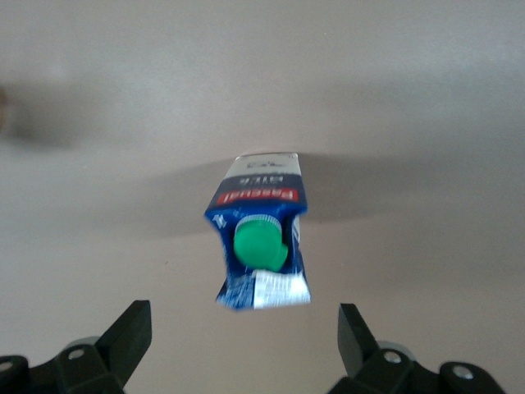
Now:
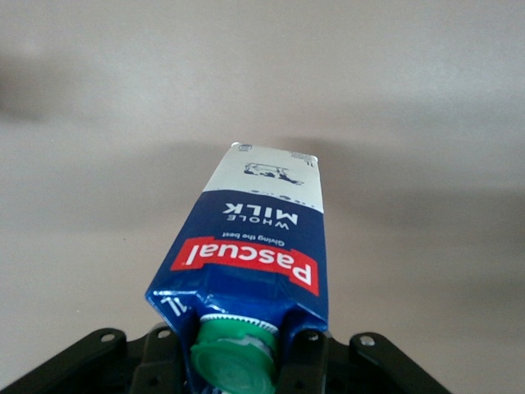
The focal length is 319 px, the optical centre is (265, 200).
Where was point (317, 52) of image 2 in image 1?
[363, 50]
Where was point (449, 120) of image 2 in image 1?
[512, 110]
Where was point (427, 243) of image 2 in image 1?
[489, 244]
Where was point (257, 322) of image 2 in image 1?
moved
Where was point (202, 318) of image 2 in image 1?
on the gripper
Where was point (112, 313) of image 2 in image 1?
[156, 338]
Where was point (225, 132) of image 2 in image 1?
[266, 143]
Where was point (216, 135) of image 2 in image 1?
[256, 147]
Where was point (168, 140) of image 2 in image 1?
[206, 157]
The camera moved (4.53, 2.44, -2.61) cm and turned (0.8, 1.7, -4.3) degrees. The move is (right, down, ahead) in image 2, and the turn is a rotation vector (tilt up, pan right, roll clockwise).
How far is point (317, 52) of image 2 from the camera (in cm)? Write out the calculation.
In image 1: (363, 50)
Lens distortion: small
Corrected for the turn = (363, 50) rotated by (-0.8, -1.7, 4.3) degrees = (363, 64)
Disparity in x = 363 - 317 = 46 px
Pixels from centre = 363 - 265 = 98 px
Depth = (focal length × move right - pixels from centre × move ahead) / disparity = (319 × 4.53 - 98 × (-2.61)) / 46 = (1445.07 - (-255.78)) / 46 = 1700.85 / 46 = 37.0 cm
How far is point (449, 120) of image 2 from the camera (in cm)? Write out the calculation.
In image 1: (512, 110)
Lens distortion: small
Corrected for the turn = (512, 110) rotated by (-0.8, -1.7, 4.3) degrees = (502, 135)
Disparity in x = 502 - 449 = 53 px
Pixels from centre = 502 - 265 = 237 px
Depth = (focal length × move right - pixels from centre × move ahead) / disparity = (319 × 4.53 - 237 × (-2.61)) / 53 = (1445.07 - (-618.57)) / 53 = 2063.64 / 53 = 38.9 cm
